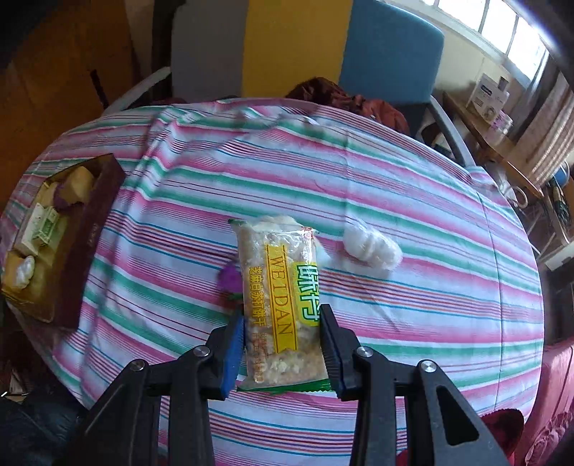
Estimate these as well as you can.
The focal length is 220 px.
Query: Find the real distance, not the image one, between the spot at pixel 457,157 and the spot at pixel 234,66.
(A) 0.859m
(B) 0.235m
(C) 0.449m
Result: (A) 0.859m
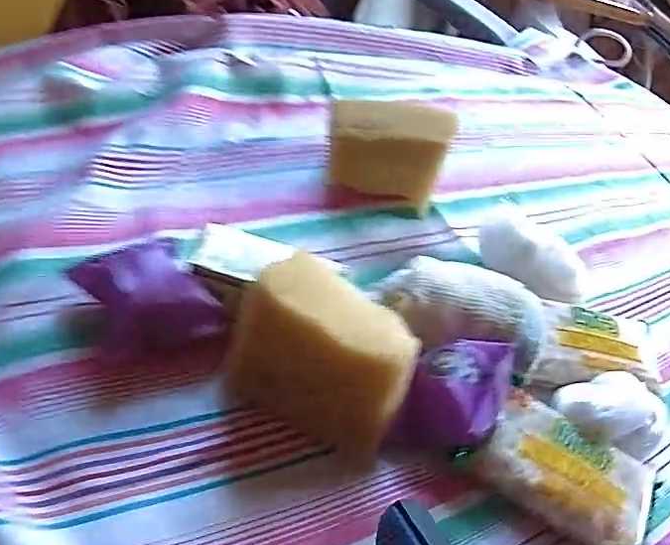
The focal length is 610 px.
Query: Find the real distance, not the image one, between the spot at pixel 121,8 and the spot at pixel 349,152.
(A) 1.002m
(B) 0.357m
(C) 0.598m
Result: (B) 0.357m
